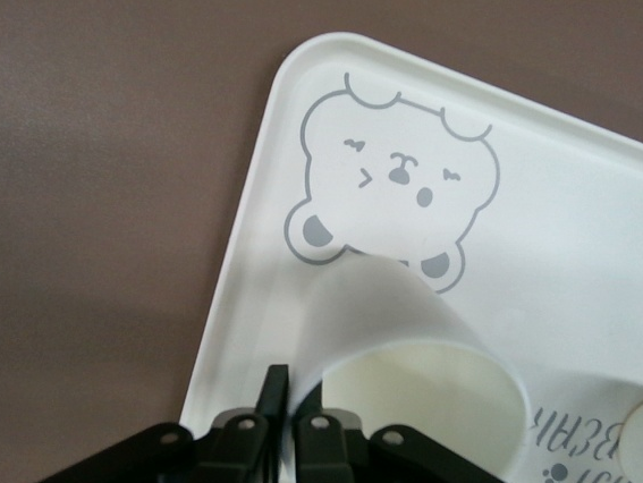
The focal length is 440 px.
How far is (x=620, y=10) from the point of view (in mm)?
226

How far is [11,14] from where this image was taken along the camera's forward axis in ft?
0.594

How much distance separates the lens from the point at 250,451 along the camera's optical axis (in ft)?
0.344

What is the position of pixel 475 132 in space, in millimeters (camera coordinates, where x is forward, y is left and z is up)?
(214, -76, 54)

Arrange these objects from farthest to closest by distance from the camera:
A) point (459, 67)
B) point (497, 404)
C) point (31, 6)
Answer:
point (459, 67) > point (31, 6) > point (497, 404)

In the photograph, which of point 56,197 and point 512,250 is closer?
point 56,197

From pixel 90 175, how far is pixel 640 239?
0.281 metres

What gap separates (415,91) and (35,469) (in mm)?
248

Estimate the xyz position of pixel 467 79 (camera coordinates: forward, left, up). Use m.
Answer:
(0.205, -0.069, 0.076)

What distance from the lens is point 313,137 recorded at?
20.1cm

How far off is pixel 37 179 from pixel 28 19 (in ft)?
0.217

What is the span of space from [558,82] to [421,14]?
80 mm

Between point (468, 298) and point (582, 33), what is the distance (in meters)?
0.148

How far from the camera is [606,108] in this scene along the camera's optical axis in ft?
0.754

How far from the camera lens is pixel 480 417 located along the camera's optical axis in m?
0.164

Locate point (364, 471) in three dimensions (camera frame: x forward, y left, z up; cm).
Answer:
(10.8, -1.1, -5.7)

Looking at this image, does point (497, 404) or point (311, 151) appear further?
point (311, 151)

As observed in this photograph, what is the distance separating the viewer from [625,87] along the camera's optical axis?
23.1cm

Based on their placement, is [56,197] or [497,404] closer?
[497,404]

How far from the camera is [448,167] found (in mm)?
214

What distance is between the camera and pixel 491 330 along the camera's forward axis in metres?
0.228

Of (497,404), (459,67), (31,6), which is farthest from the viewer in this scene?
(459,67)

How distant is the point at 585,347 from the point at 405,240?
0.403 feet
